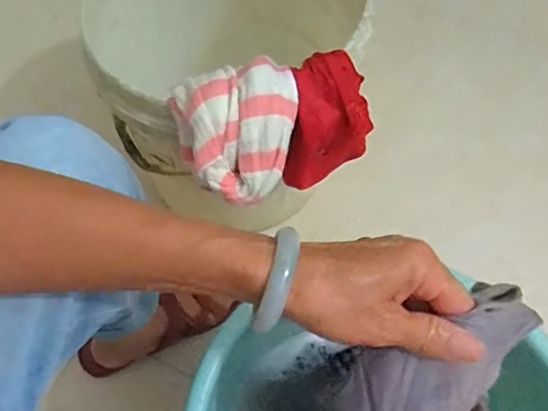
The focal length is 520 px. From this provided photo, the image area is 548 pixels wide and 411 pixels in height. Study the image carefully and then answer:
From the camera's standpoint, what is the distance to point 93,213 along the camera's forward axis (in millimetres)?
266

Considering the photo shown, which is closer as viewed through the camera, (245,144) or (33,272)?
(33,272)

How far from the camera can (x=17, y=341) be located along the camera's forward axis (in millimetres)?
333

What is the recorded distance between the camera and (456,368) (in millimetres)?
317

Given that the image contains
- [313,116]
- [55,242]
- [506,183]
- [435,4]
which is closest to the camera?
[55,242]

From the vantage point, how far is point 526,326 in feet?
1.26

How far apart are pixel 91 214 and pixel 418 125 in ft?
2.34

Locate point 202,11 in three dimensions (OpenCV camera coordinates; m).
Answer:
(-0.099, -0.263, 0.713)

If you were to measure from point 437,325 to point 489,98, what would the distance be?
2.402 ft

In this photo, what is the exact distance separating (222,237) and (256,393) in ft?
1.17

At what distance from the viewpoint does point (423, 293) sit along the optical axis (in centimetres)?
29.7

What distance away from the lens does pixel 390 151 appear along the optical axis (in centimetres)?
85.5

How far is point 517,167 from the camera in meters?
0.88

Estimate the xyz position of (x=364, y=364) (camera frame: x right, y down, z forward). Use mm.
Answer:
(54, 97, 327)

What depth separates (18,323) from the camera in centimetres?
32.9

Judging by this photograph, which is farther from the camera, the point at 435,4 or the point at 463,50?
the point at 435,4

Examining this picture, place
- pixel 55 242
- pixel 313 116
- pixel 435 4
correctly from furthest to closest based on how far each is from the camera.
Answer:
pixel 435 4 → pixel 313 116 → pixel 55 242

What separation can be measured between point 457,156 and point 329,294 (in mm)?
663

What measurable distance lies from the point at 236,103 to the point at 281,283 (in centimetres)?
24.0

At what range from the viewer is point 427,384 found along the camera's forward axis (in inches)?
12.67

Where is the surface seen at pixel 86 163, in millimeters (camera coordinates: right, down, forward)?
(-125, -28, 335)

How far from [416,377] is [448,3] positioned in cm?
95.2

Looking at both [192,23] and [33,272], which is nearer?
[33,272]
